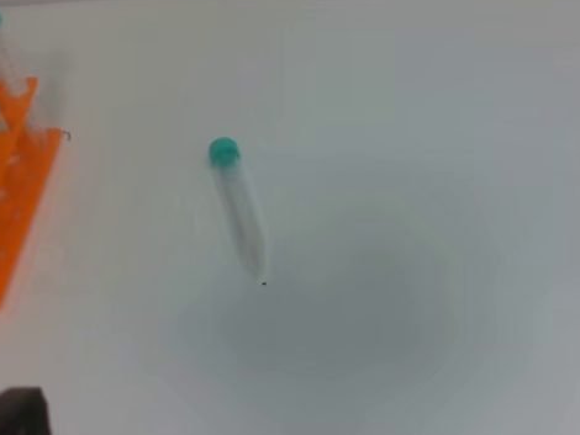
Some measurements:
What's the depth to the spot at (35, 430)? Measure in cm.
It's 12.1 cm away.

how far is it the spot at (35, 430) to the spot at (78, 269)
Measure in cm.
Just about 38.3 cm.

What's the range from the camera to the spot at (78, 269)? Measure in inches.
19.4 in from the camera.

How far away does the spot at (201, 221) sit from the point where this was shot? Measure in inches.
Looks like 20.2 in.

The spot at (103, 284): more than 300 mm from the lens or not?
Yes

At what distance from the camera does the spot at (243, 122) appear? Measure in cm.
Roughly 57.8 cm.

